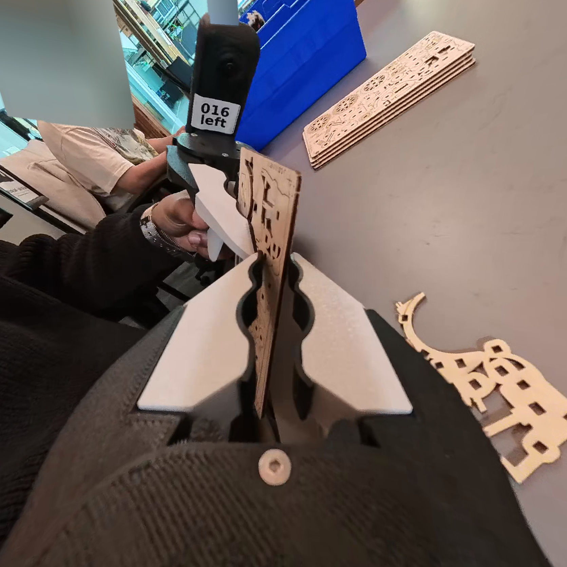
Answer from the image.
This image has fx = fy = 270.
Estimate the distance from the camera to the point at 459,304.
14.7 centimetres or so.
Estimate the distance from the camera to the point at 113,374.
7.1 centimetres, roughly.
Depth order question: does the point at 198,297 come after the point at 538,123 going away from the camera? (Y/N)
N
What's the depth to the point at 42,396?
Somewhere near 21.9 centimetres.
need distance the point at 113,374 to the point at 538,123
Roughly 26.4 centimetres.
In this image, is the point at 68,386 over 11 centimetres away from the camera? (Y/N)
Y
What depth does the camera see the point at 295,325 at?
20.6 centimetres, roughly.
